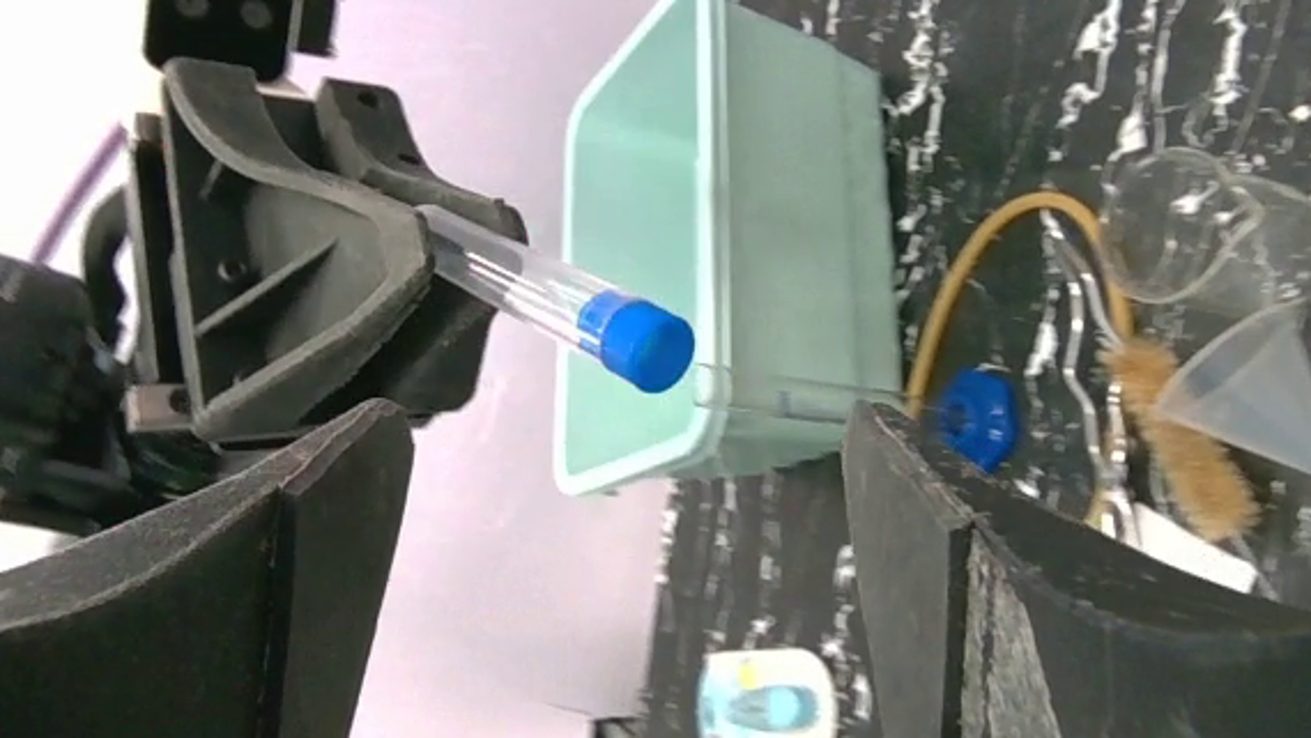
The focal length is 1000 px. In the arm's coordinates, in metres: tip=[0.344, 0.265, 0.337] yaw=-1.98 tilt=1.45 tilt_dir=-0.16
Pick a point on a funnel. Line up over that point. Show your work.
Funnel: pixel (1243, 394)
Where the gripper would land: right of the picture
Error right in the picture: about -0.085 m
Error up in the picture: about 0.072 m
Picture right, in the arm's axes = (cos(yaw), sin(yaw)) = (cos(-1.98), sin(-1.98)) = (-0.398, -0.917)
Picture up, in the arm's axes = (-sin(yaw), cos(yaw)) = (0.917, -0.398)
Move = error right * picture right + error up * picture up = -0.085 * (-0.398, -0.917) + 0.072 * (0.917, -0.398) = (0.100, 0.049) m
New position = tip + move = (0.344, 0.265) + (0.100, 0.049) = (0.444, 0.314) m
Distance to move = sqrt(0.100^2 + 0.049^2) = 0.111 m
Lined up to begin with (within 0.02 m)? 0.111 >= 0.02, so no
